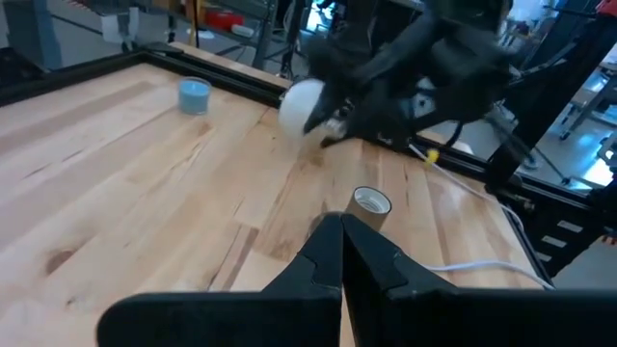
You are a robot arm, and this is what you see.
[request] camera to the socket located at (371, 201) distance pls
(Unit: centimeters) No need to be exact. Format: JSON
[reply] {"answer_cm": 31}
[request] Give me the depth of the spot at (41, 146). (Unit: centimeters) No need to be exact. Format: JSON
[reply] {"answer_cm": 35}
[request] Distance from the spot at (41, 146) to the spot at (443, 210) (centimeters)? No need to be exact. Format: JSON
[reply] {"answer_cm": 54}
[request] Please tell me the depth of the spot at (252, 73) as seen from the camera. (Unit: centimeters) No need to be exact. Format: JSON
[reply] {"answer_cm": 73}
[request] depth of the spot at (242, 36)
(Unit: centimeters) No need to be exact. Format: JSON
[reply] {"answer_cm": 233}
[request] Please report the distance between the lens and the spot at (100, 261). (Unit: centimeters) No need to be exact. Format: JSON
[reply] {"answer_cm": 26}
[request] For the spot at (226, 275) and the spot at (100, 117), whose distance to the camera is larger? Format: JSON
[reply] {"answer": "spot at (100, 117)"}
[request] Looking at this photo, what's the depth of the spot at (443, 210) (centimeters)? No need to be exact. Format: JSON
[reply] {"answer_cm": 48}
